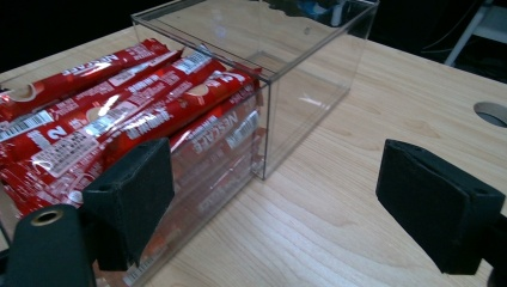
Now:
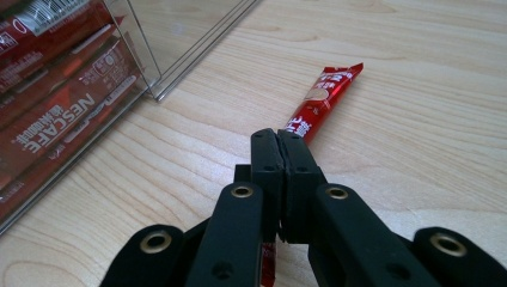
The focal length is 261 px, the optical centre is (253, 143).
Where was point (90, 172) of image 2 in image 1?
[219, 228]
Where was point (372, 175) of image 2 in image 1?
[418, 273]
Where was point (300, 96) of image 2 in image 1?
[366, 198]
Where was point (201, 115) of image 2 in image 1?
[295, 198]
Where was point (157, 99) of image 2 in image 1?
[263, 178]
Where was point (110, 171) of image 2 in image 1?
[233, 230]
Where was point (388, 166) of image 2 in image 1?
[429, 269]
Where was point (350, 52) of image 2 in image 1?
hidden
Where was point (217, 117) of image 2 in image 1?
[307, 202]
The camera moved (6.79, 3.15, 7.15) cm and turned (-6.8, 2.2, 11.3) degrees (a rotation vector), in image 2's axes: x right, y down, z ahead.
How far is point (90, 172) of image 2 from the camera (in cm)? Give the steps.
In image 1: (219, 228)
Lens distortion: small
With the camera's turn undone = (219, 228) rotated by (6.8, -2.2, -11.3) degrees = (224, 201)
Disparity in x = 224 - 90 = 134 px
Pixels from centre = 224 - 253 = -29 px
Depth = (focal length * move right - pixels from centre * move ahead) / disparity = (261 * 6.79 - (-29) * 7.15) / 134 = (1772.19 - (-207.35)) / 134 = 1979.54 / 134 = 14.8 cm
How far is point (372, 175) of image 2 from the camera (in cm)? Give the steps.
In image 1: (418, 273)
Lens distortion: small
With the camera's turn undone = (418, 273) rotated by (6.8, -2.2, -11.3) degrees = (416, 203)
Disparity in x = 416 - 372 = 44 px
Pixels from centre = 416 - 253 = 163 px
Depth = (focal length * move right - pixels from centre * move ahead) / disparity = (261 * 6.79 - 163 * 7.15) / 44 = (1772.19 - 1165.45) / 44 = 606.74 / 44 = 13.8 cm
